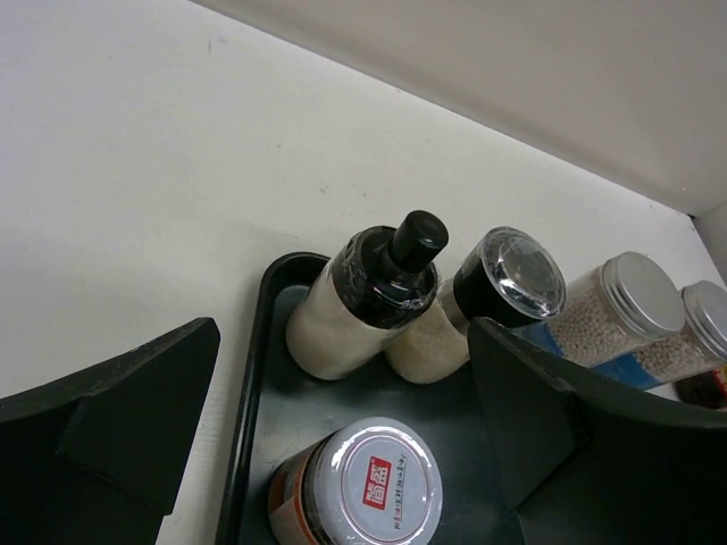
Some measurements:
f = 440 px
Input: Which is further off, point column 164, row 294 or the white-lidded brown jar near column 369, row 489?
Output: point column 164, row 294
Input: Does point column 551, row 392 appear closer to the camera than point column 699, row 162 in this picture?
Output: yes
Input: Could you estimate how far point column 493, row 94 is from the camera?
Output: around 595 mm
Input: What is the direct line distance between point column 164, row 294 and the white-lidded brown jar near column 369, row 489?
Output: around 189 mm
